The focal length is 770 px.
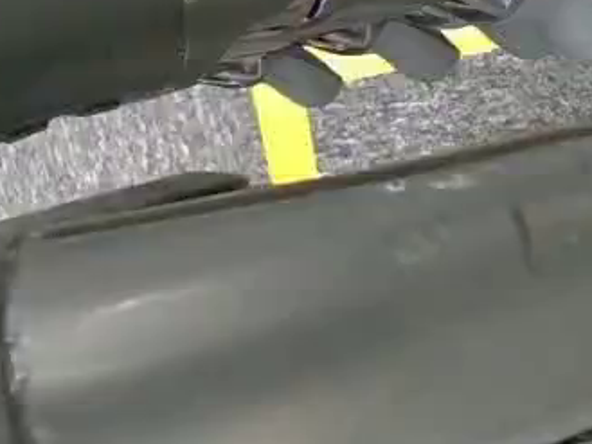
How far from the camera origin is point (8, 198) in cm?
104.4

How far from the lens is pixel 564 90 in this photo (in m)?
0.63

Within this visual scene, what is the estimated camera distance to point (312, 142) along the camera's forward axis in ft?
2.58

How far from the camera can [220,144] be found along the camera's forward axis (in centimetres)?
84.8
